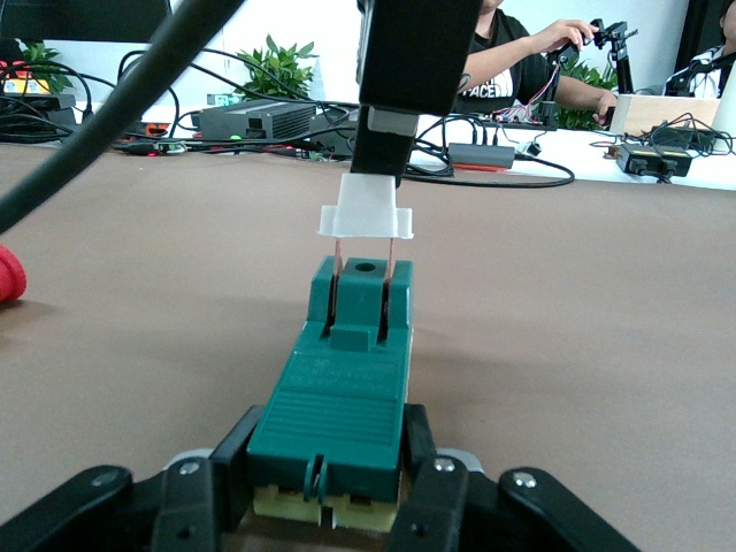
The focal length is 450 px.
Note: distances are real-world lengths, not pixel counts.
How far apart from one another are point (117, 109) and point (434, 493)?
0.380ft

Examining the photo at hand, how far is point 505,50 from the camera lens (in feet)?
3.903

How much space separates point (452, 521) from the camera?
0.089m

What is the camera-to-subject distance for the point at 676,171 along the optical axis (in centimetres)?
68.0

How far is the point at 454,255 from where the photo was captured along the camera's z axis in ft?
1.089

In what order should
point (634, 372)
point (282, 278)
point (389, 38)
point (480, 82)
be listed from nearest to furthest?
point (389, 38)
point (634, 372)
point (282, 278)
point (480, 82)

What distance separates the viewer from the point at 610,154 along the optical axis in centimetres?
81.4

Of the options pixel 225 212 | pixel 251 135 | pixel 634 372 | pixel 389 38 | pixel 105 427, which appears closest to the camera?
pixel 389 38

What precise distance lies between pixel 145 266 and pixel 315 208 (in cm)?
17.3

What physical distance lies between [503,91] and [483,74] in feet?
1.071

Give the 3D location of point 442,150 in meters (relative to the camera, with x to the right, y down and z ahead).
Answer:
(0.101, -0.187, 0.634)

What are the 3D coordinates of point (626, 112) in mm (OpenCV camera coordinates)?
(630, -418, 1092)

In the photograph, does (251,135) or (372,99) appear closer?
(372,99)

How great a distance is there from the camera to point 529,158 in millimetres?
648

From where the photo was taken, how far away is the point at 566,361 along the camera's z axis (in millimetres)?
216

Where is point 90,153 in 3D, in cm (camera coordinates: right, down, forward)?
(-7.1, -3.2, 11.2)

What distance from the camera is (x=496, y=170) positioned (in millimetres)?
636

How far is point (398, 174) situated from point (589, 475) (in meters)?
0.134

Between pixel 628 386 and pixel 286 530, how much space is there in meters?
0.159

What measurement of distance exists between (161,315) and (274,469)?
14.8 centimetres

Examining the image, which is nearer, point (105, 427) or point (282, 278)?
point (105, 427)

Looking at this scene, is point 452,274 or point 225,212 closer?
point 452,274

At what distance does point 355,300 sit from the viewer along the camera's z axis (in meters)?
0.179
